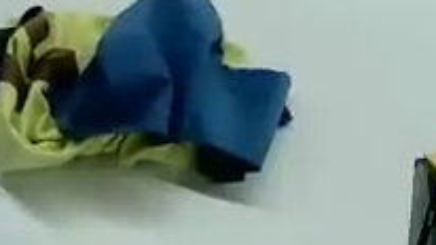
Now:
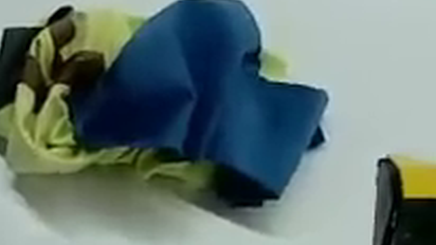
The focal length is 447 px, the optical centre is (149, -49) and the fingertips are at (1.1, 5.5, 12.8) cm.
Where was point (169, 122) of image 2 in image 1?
[149, 109]
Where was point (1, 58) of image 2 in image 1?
out of view
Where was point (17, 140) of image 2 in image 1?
[3, 137]
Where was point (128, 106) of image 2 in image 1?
[108, 97]
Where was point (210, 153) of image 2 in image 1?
[190, 134]
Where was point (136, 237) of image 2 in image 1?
[123, 221]
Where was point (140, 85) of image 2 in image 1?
[119, 76]
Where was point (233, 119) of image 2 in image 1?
[208, 103]
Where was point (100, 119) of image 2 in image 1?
[83, 111]
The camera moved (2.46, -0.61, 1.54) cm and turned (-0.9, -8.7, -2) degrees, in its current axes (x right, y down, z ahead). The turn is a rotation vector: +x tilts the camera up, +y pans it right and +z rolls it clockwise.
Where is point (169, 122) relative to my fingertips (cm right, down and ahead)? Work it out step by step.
Same point in image 1: (149, 109)
Lens distortion: large, but it has little effect on this depth
With the camera's turn undone = (149, 109) rotated by (0.9, 8.7, 2) degrees = (212, 104)
Shift in x = 212 - 169 = 43 px
Pixels from centre = 212 - 149 = 63 px
Depth = (focal length * move right - pixels from centre * move ahead) / shift = (447 * 2.46 - 63 * 1.54) / 43 = (1099.62 - 97.02) / 43 = 1002.6 / 43 = 23.3 cm
Right of the camera: about 1.1 cm
Down from the camera: about 9.4 cm
Offset = (right, down, depth) - fingertips = (1.1, 9.4, 23.3) - (1.1, 5.5, 12.8) = (0.0, 3.9, 10.5) cm
Is that point where the fingertips would close? no
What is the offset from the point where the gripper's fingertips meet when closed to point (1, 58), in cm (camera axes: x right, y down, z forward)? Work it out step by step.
Same point in image 1: out of view, so can't triangulate
Estimated depth: about 32.4 cm
Right of the camera: about -11.5 cm
Down from the camera: about 8.3 cm
Offset = (right, down, depth) - fingertips = (-11.5, 8.3, 32.4) - (1.1, 5.5, 12.8) = (-12.6, 2.8, 19.6) cm
Is that point where the fingertips would close? no
